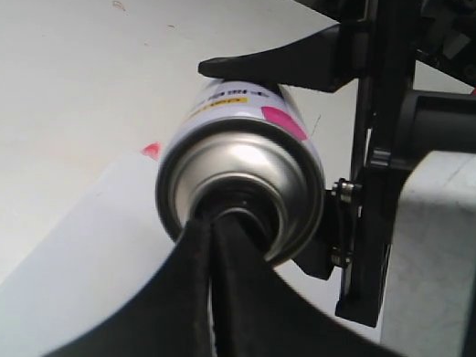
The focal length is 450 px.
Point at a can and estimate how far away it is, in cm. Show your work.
Pixel: (241, 156)
Edges: (166, 148), (324, 186)
Span in the image = sqrt((324 - 166)^2 + (186 - 148)^2) = 163 px
Real span: about 5.4 cm
Depth = focal length * real span / span in the image = 450 * 5.4 / 163 = 14.9 cm
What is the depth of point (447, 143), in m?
0.158
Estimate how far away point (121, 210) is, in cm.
34.0
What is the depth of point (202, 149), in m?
0.147
